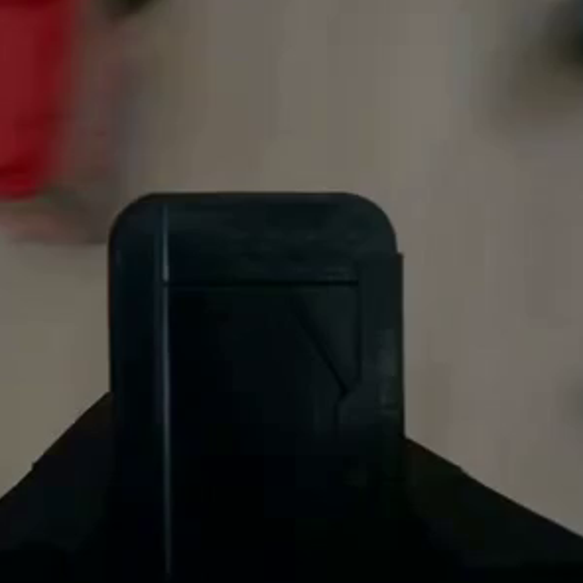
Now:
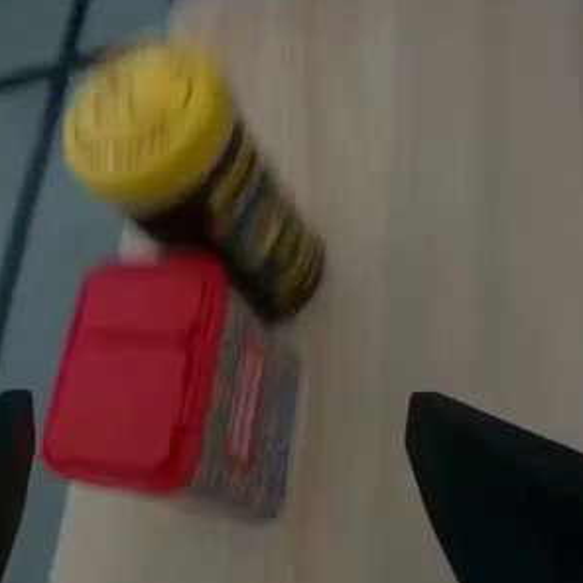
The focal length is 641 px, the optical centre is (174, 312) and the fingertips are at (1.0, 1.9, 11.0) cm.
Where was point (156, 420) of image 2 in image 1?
[5, 113]
